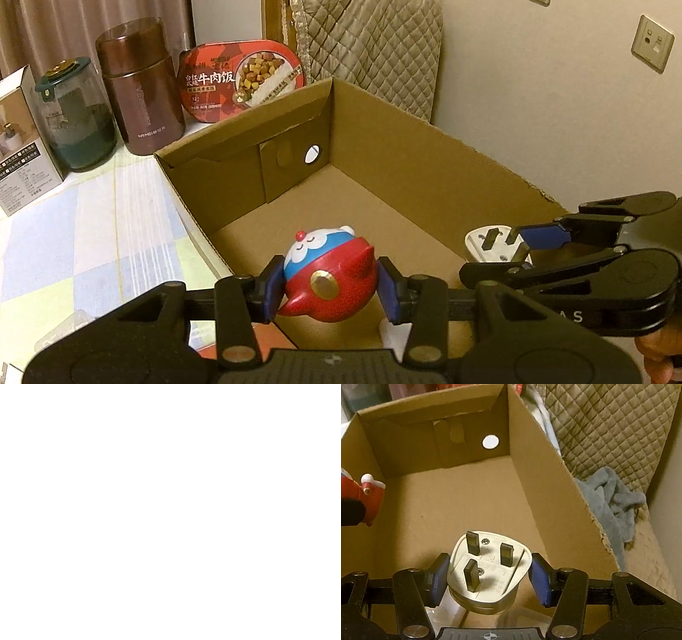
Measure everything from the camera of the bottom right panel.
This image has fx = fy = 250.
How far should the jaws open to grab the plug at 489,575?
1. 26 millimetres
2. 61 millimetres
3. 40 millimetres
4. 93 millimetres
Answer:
3
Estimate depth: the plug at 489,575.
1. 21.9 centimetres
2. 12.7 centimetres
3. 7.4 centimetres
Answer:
2
